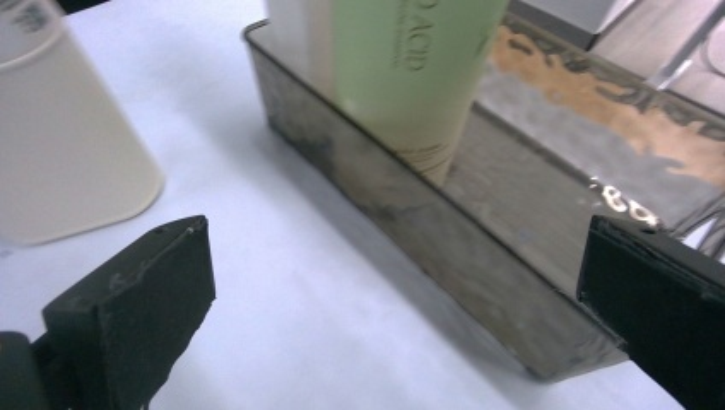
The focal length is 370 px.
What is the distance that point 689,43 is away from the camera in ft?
4.073

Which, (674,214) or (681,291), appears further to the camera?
(674,214)

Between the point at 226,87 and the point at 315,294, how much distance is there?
7.85 inches

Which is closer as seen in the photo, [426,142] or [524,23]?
[426,142]

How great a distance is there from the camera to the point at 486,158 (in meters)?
0.276

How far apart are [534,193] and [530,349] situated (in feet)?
0.387

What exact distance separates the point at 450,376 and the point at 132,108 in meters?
0.302

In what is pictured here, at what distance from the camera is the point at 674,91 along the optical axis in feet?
4.301

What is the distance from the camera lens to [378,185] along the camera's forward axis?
0.665 feet

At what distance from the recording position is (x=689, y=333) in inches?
2.43

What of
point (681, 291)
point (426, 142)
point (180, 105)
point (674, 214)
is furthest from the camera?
point (180, 105)

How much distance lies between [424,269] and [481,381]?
0.214 feet

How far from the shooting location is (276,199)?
25.2 cm

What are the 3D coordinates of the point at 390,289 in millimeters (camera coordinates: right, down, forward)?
(17, 50, 219)

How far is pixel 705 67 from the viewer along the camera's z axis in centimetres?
138.7

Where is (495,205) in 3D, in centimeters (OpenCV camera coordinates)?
(9.0, 0.1, 25.2)

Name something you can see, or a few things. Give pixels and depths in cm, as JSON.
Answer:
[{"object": "green bottle", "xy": [411, 77], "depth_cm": 15.5}]

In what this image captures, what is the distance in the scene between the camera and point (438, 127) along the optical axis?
7.22 inches
